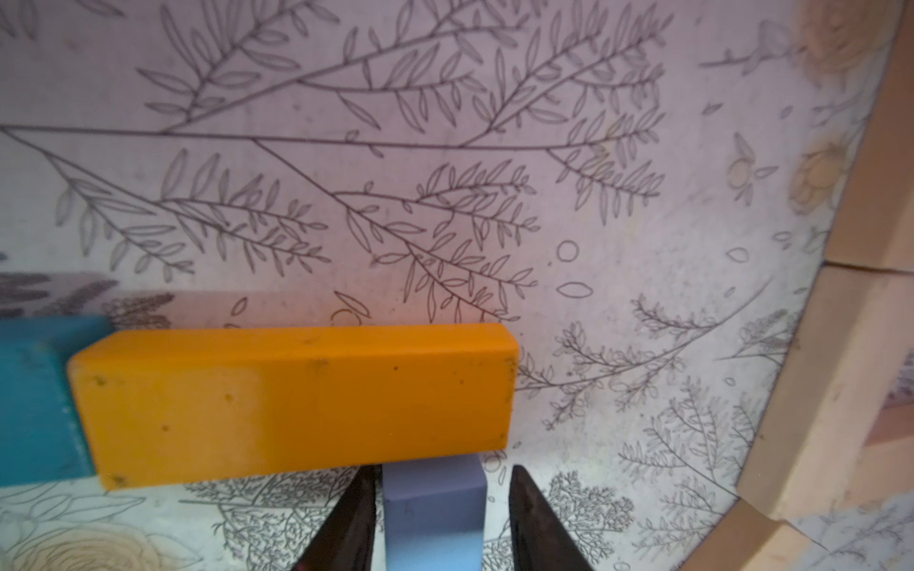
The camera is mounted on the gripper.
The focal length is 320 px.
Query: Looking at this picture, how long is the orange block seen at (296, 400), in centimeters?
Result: 8.9 centimeters
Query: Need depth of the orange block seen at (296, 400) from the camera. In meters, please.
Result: 0.068 meters
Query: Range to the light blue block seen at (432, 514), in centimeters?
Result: 7.7 centimeters
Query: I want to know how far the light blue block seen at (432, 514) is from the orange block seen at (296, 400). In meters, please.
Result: 0.041 meters
